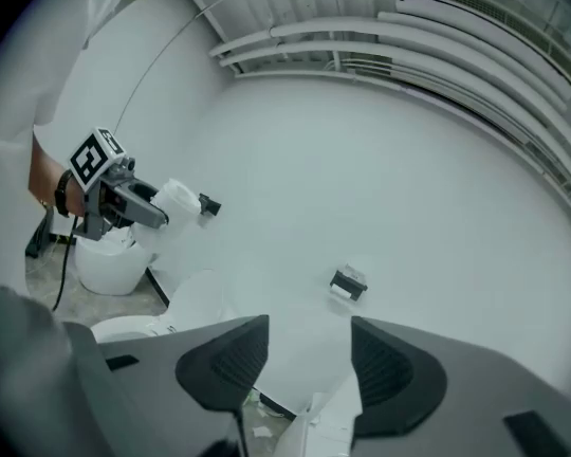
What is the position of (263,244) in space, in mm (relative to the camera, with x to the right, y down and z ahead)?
(-137, 103, 1001)

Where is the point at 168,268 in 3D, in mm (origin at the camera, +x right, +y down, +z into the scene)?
(-1136, 363, 1358)

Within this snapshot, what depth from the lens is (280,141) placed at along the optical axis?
1.143 m

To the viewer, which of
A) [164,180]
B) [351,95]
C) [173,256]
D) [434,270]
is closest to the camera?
[434,270]

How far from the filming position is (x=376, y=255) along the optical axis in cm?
73.2

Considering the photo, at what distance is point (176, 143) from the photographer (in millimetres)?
1857

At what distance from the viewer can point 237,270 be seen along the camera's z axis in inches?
40.91

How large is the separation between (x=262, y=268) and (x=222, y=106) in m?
1.964

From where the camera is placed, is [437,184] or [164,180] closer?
[437,184]

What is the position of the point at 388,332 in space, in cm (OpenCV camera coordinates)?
(5.8, 5.9, 6.8)

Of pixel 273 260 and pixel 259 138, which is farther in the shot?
pixel 259 138

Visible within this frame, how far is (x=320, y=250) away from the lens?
85.4 centimetres

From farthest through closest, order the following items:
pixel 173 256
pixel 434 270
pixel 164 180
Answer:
pixel 164 180, pixel 173 256, pixel 434 270

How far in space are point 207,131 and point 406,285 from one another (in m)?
2.246

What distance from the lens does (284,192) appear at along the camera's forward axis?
1022 millimetres

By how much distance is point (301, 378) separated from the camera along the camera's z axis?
725 mm

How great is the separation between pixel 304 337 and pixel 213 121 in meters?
2.262

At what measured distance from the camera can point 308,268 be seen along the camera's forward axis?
2.825 ft

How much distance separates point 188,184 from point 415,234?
6.189 ft

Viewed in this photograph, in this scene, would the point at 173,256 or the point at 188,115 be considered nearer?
the point at 173,256

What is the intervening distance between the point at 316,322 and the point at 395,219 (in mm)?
709

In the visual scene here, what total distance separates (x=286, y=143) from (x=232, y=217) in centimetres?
67.2

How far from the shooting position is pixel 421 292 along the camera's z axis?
0.597 metres
